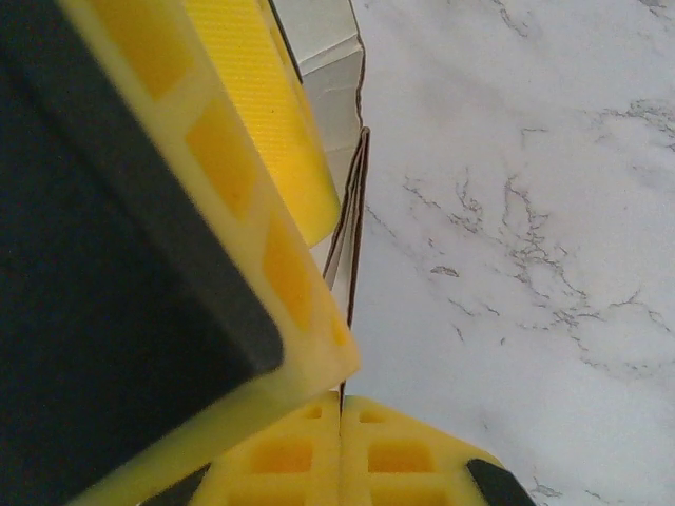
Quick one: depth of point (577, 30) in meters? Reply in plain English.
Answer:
Roughly 0.223 m.
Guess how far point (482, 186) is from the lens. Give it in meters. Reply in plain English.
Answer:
I'd say 0.221 m.
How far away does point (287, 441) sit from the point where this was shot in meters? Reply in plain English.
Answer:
Close to 0.071 m.
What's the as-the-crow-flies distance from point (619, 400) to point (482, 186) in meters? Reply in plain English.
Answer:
I'd say 0.138 m.
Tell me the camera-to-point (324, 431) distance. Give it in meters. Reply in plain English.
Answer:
Its depth is about 0.072 m.
